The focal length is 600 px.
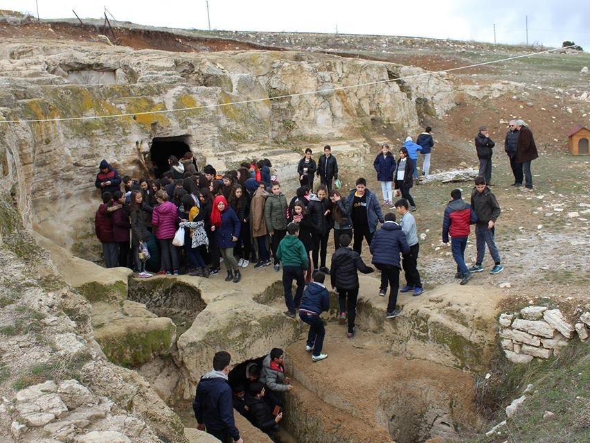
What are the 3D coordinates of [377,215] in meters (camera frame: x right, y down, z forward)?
(1.39, -0.09, 10.18)

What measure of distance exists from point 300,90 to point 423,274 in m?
9.70

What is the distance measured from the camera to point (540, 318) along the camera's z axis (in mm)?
7931

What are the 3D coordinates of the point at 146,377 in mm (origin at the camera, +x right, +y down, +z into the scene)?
(-2099, 2202, 8490)

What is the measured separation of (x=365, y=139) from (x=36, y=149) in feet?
34.8

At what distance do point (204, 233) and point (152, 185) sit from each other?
5.08 ft

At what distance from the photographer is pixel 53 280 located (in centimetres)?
677

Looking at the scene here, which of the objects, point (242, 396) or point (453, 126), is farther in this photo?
point (453, 126)

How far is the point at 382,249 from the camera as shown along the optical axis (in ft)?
29.5

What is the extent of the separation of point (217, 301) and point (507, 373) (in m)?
4.45

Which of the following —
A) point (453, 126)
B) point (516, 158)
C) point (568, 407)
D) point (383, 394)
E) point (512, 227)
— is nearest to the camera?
point (568, 407)

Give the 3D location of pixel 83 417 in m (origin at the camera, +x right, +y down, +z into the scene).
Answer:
(-1.56, 1.44, 4.41)

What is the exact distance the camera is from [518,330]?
804cm

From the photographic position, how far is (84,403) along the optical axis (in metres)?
4.59

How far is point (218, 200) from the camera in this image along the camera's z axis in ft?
33.8

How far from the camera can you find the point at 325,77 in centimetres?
1893

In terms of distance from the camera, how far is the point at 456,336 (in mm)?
8533

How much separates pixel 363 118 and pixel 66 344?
1543 centimetres

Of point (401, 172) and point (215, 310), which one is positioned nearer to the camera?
point (215, 310)

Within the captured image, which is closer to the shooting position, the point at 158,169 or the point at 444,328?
the point at 444,328

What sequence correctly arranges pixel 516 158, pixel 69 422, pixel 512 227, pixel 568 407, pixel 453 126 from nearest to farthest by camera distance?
1. pixel 69 422
2. pixel 568 407
3. pixel 512 227
4. pixel 516 158
5. pixel 453 126

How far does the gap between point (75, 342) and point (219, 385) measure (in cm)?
183

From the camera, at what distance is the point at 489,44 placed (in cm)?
3518
